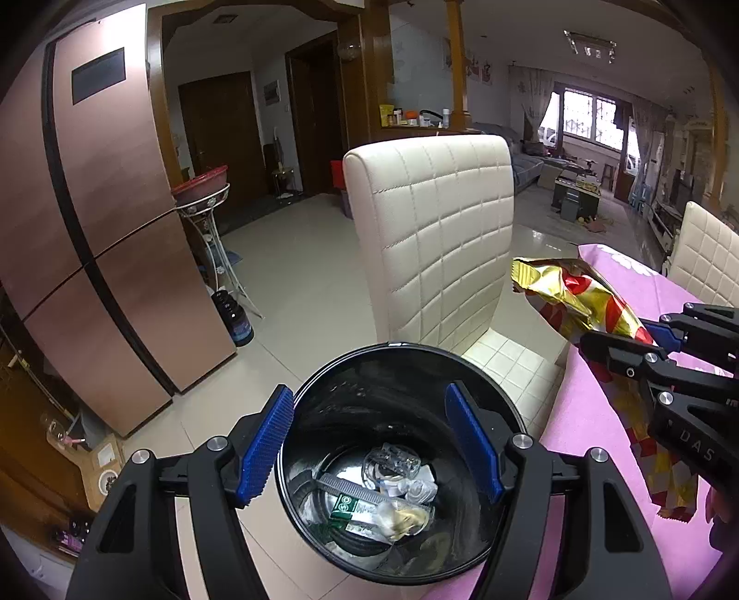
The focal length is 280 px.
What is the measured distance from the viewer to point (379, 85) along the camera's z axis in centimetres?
190.1

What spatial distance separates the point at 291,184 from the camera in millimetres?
3417

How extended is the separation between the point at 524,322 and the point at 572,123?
5.258 metres

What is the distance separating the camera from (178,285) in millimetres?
968

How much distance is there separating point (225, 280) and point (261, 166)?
2.720m

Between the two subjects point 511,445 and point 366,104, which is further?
point 366,104

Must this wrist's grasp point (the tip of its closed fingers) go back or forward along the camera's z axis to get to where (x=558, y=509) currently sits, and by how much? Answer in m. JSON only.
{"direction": "forward", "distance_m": 0.021}

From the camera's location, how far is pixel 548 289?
5.05 inches

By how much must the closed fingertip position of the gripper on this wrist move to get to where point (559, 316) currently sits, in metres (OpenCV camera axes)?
(0.108, -0.034, 0.005)

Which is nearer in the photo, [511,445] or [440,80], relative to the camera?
[511,445]

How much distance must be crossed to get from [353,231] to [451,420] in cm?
243.0

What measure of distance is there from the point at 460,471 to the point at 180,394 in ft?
4.493

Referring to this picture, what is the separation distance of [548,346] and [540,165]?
370.7cm

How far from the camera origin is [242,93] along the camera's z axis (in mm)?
2683

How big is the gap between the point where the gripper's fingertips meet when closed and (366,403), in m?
0.201

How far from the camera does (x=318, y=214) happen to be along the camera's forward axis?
2.823m

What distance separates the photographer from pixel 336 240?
2288mm

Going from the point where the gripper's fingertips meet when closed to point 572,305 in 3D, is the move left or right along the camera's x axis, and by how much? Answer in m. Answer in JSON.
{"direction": "right", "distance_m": 0.108}

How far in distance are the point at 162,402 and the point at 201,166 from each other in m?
3.155

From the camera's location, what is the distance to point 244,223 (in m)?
2.919

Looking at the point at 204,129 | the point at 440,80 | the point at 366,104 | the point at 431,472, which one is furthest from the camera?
the point at 204,129

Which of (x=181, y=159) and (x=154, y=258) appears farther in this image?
(x=181, y=159)

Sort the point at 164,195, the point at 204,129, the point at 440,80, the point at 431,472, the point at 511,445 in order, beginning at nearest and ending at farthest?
the point at 511,445
the point at 431,472
the point at 164,195
the point at 440,80
the point at 204,129

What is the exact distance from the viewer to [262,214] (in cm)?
304.3

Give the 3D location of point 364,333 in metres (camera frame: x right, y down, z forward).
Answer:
(-0.026, 0.094, 1.427)

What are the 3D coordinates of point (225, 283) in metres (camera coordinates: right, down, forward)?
(-0.902, -0.194, 1.603)

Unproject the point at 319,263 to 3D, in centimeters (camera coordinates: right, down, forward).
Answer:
(-36.4, -36.7, 200.8)
